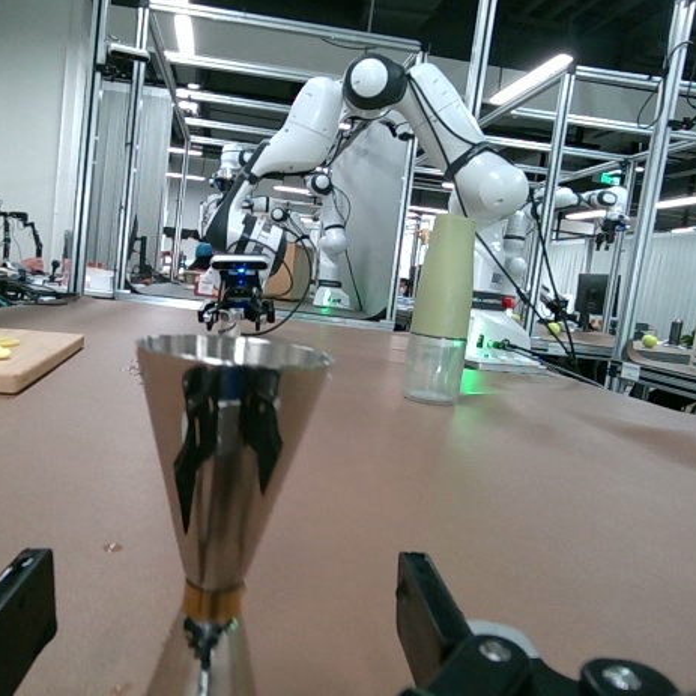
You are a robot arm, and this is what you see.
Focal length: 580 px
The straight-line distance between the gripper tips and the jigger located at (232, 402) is 64 millimeters.
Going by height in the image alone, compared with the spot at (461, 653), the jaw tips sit higher.
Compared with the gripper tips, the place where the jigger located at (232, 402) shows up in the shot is higher.
